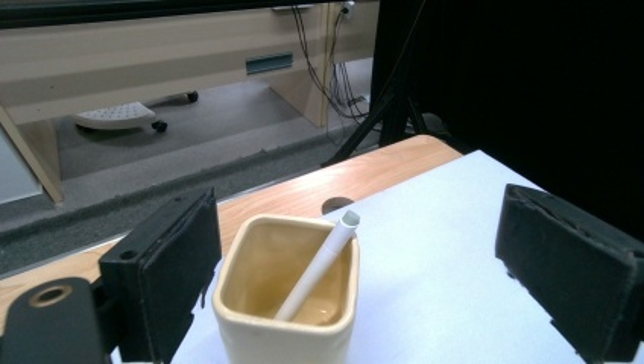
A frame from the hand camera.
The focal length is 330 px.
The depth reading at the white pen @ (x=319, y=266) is 0.22 m.
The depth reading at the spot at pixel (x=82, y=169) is 1.38 m.
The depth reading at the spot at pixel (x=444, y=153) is 0.54 m.
